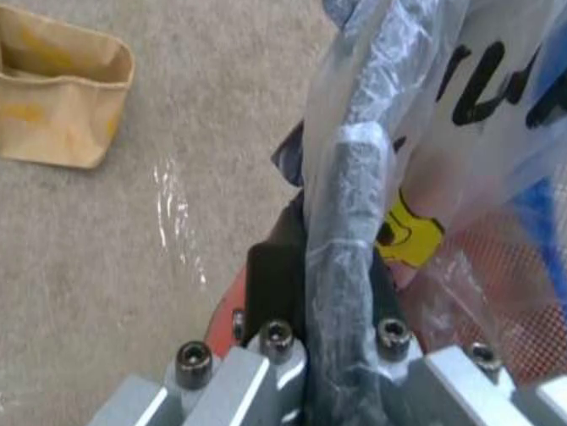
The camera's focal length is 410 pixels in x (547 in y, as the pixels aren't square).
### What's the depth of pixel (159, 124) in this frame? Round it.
0.55 meters

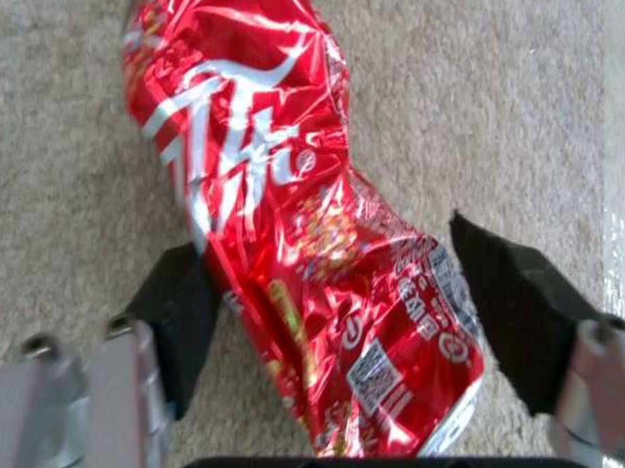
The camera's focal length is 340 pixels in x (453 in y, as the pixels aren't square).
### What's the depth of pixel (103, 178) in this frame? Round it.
0.11 meters

